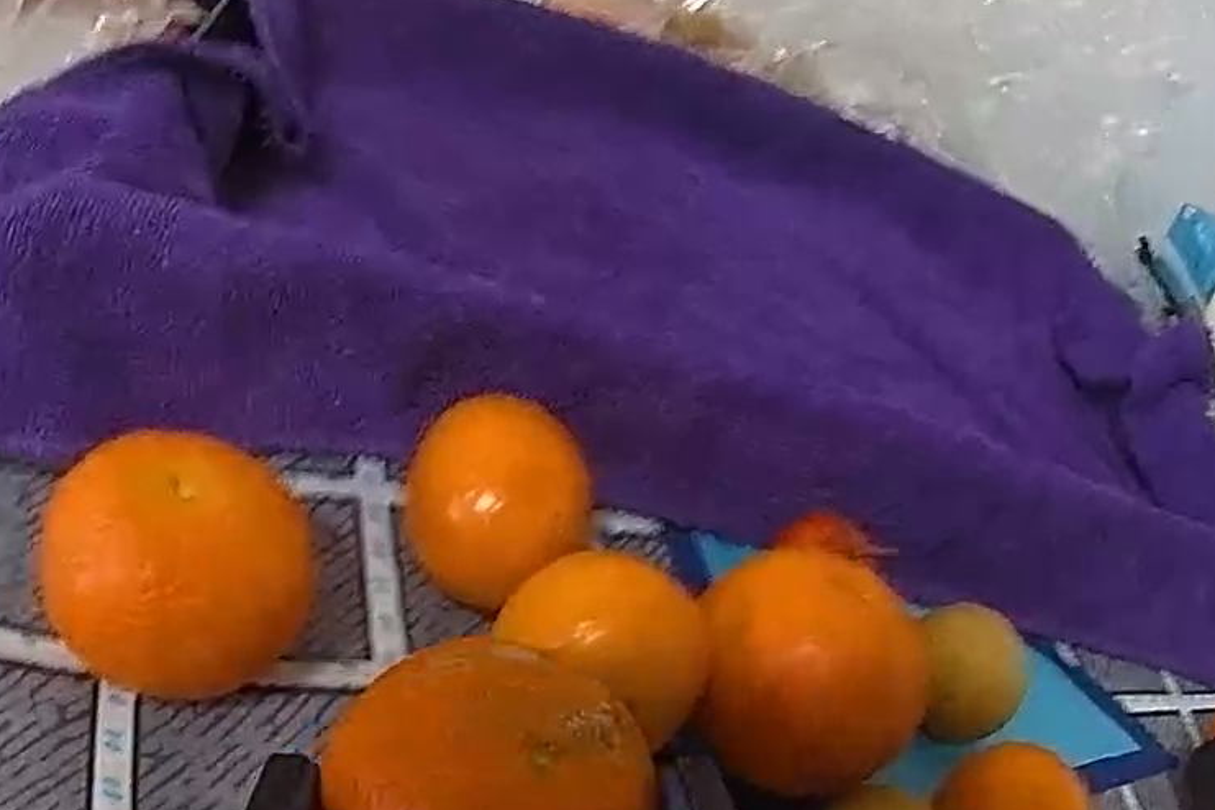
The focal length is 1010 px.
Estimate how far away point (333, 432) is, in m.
0.176
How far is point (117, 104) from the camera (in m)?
0.173
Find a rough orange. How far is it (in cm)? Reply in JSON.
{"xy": [172, 561], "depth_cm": 12.6}
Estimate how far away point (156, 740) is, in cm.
13.4
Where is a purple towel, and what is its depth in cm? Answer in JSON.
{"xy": [810, 279], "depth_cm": 29.8}
